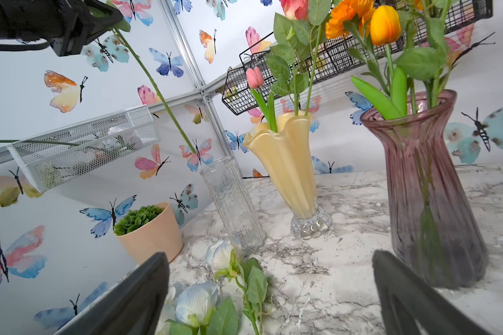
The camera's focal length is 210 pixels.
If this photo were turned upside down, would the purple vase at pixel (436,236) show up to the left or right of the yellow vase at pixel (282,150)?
left
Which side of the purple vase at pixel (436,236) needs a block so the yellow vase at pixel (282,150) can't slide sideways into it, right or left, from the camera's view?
left
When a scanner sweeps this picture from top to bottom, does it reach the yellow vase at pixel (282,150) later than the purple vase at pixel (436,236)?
no
